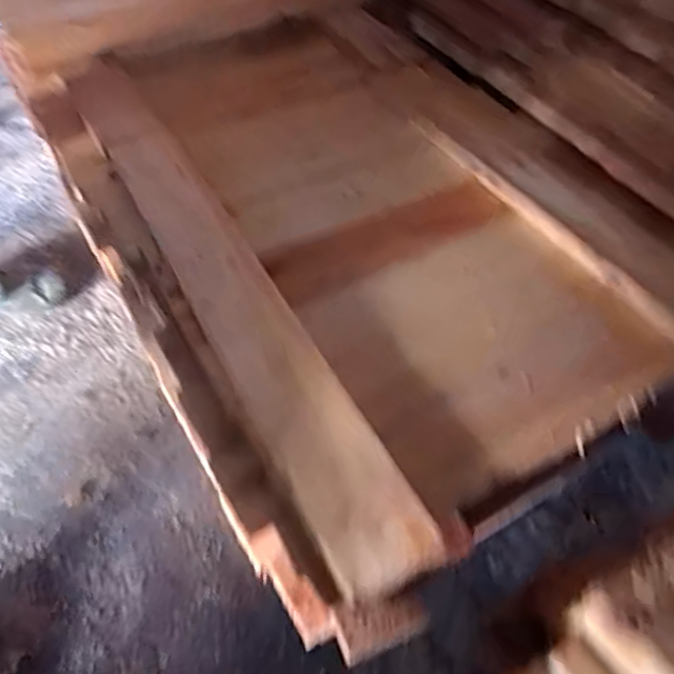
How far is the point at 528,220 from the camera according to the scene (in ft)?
2.019

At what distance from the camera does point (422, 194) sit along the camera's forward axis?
0.640 metres

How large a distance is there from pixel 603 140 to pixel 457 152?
0.507ft

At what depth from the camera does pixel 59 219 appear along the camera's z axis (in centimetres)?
102.6

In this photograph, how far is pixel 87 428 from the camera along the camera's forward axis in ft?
2.566

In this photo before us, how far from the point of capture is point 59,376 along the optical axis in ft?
2.726

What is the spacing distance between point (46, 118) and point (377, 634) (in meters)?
0.652

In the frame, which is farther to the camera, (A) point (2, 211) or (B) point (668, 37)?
(A) point (2, 211)

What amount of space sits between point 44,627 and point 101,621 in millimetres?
58

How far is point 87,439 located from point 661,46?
783 millimetres

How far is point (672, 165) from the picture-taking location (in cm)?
59.3

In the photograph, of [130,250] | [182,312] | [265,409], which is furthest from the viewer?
[130,250]

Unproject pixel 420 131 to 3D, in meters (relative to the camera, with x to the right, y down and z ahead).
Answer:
(0.097, -0.239, 0.689)

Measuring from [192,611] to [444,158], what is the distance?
1.887 ft

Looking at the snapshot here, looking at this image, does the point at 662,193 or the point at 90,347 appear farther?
the point at 90,347

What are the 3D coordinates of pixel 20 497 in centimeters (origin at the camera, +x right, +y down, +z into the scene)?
(-38.3, 19.4, 71.8)

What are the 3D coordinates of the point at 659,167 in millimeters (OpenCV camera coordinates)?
(327, -171, 602)

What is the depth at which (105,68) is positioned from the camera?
701 mm

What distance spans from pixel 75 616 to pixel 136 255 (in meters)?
0.396

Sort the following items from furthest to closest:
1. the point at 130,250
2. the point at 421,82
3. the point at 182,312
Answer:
the point at 421,82, the point at 130,250, the point at 182,312

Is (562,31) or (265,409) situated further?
(562,31)

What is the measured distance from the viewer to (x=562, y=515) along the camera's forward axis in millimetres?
742

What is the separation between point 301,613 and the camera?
0.484 metres
